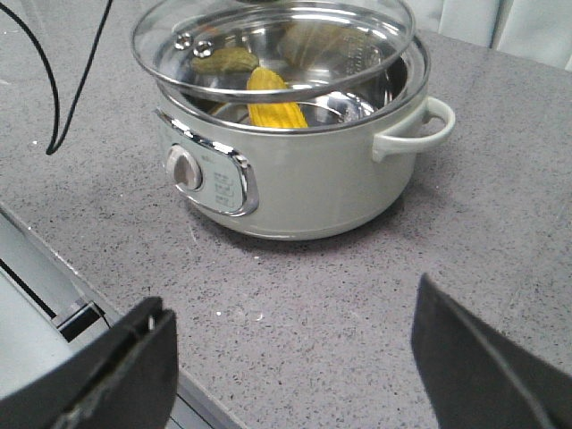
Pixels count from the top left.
Sideways and up-down adjustment to point the claw at the corn at pixel (274,115)?
1.3 centimetres left and 0.8 centimetres up, then it's aligned.
Based on this wrist cam shot, is the round knob at pixel (181,165) left of where the TCP is now?
Yes.
is it lined up with the pot handle at pixel (386,145) within 3 centimetres or not
No.
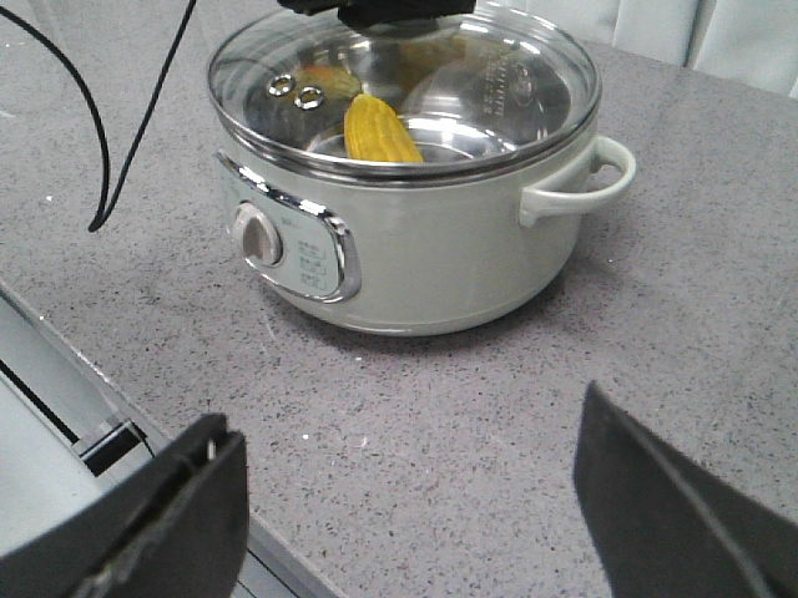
Sideways and up-down adjustment to point the claw at the corn at pixel (375,133)?
1.8 centimetres left and 2.1 centimetres up, then it's aligned.
Based on this wrist cam shot, is the pot handle at pixel (541,202) left of where the TCP is now?
No.
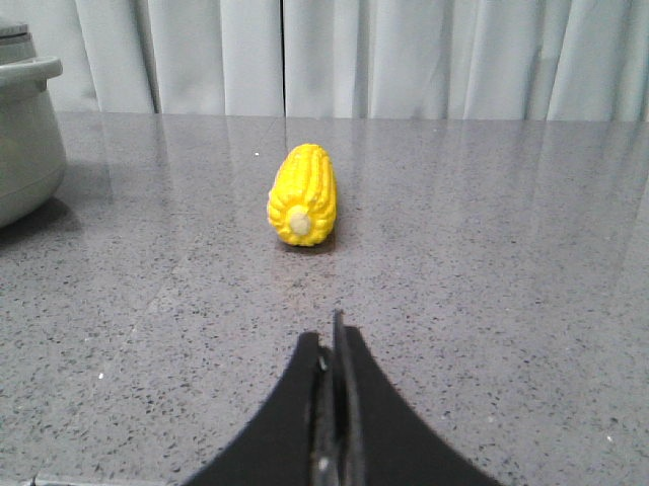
Sideways and up-down adjustment to point the claw at the pot handle at pixel (44,68)?
18.6 centimetres left and 5.5 centimetres up, then it's aligned.
Based on this wrist cam shot, is the corn at pixel (300,208) left of where the TCP is now?
Yes.
